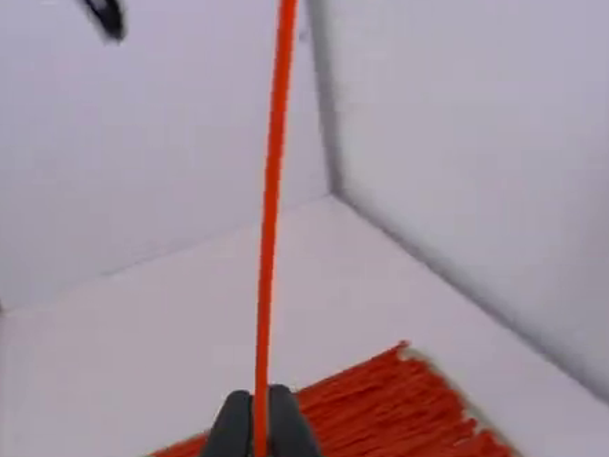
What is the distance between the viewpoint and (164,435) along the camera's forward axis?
0.609 meters

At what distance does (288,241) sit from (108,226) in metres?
0.303

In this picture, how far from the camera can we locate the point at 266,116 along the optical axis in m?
0.925

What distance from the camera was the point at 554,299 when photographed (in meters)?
0.648

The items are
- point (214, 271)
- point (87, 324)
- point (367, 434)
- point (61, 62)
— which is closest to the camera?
point (367, 434)

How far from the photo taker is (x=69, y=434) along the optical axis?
0.621m

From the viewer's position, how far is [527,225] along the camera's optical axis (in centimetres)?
64.7

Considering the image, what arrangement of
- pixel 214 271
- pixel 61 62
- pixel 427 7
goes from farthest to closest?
pixel 214 271
pixel 61 62
pixel 427 7

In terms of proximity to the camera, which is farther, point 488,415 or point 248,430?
point 488,415

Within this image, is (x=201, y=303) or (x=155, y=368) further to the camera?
(x=201, y=303)

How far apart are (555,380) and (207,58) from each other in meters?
0.647

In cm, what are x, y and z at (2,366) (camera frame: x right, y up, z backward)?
(-43.0, -19.7, -73.2)

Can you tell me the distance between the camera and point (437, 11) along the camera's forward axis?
2.142ft

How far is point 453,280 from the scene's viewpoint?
82.2 cm

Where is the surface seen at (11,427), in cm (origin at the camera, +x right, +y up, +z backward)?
(-36.1, -24.6, -63.7)

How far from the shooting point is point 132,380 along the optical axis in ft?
2.246

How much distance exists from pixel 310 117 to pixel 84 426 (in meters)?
0.616

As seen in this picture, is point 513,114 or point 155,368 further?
point 155,368

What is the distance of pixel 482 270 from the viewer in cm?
75.0

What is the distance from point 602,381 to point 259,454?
65.9 cm

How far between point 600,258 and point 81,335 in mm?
669

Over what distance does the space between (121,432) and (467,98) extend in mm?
569

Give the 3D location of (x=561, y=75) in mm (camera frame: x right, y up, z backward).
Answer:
(244, 147, -534)
